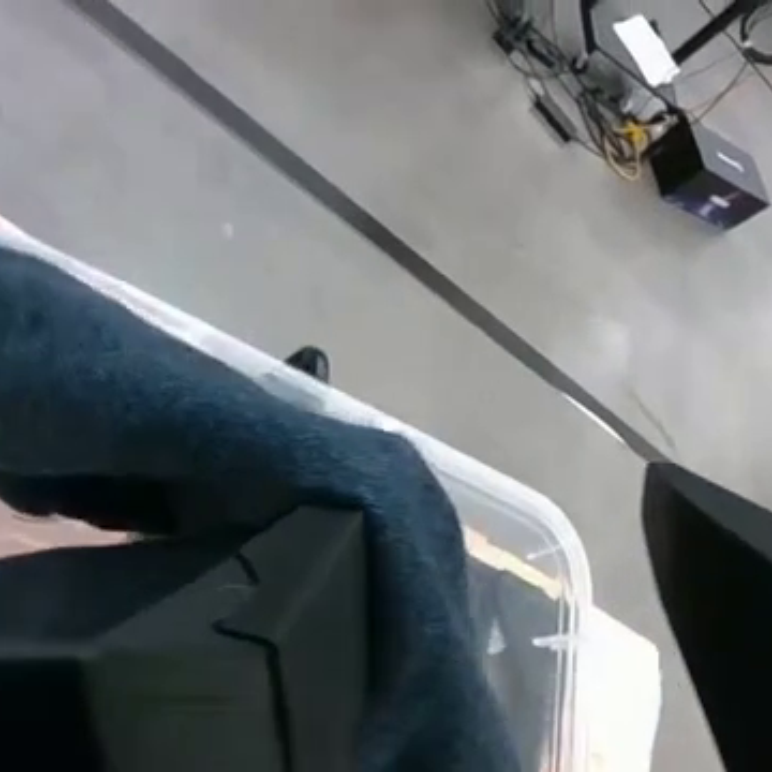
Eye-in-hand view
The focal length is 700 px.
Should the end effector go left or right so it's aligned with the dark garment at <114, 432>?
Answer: Left, no doubt.
